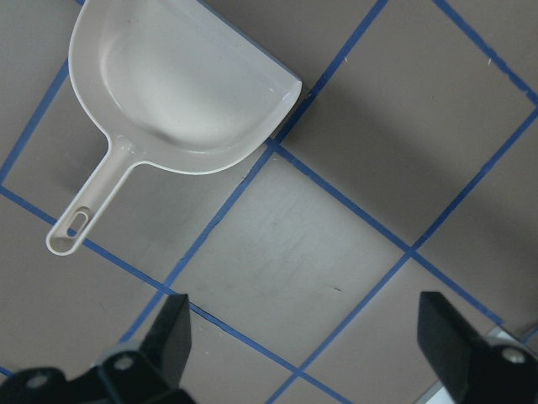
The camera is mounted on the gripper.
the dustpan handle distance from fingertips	405 millimetres
